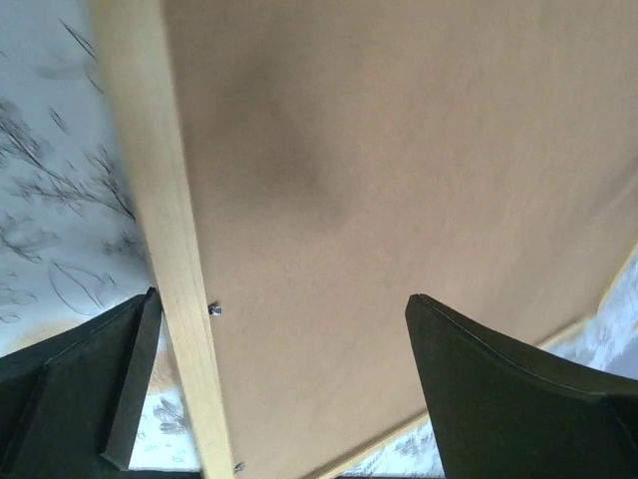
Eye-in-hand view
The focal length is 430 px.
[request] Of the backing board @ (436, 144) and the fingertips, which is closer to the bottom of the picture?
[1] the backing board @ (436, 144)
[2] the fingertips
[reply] 2
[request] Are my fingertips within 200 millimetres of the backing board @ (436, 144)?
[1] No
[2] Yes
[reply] 2
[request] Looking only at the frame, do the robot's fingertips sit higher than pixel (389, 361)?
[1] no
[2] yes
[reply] 2
